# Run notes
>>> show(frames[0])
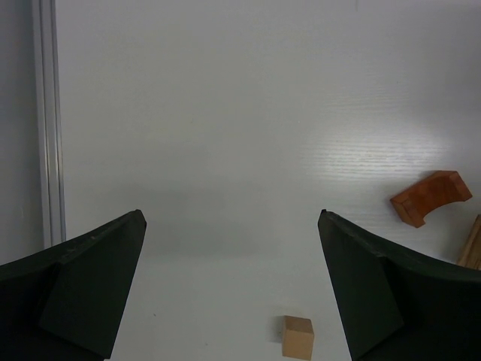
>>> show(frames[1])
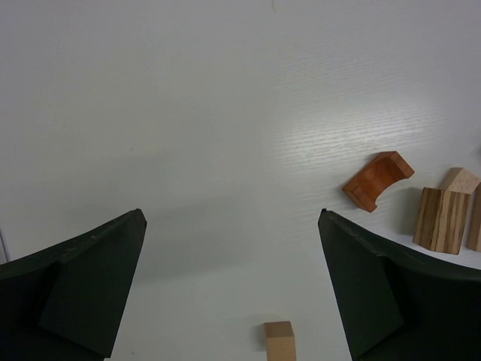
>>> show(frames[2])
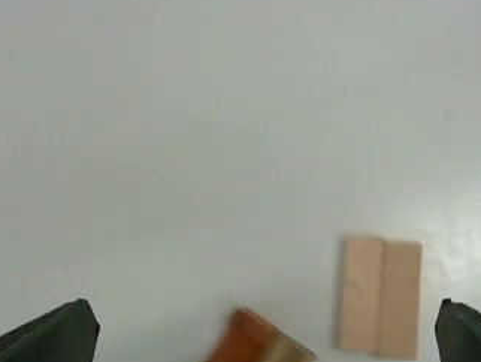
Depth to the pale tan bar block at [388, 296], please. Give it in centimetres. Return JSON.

{"estimate_cm": 37.0}

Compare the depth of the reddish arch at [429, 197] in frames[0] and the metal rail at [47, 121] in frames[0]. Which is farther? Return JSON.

{"estimate": "metal rail"}

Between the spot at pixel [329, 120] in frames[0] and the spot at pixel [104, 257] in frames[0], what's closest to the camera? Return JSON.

{"estimate": "spot at pixel [104, 257] in frames[0]"}

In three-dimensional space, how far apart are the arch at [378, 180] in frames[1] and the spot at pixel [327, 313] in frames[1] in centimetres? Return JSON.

{"estimate_cm": 15.6}

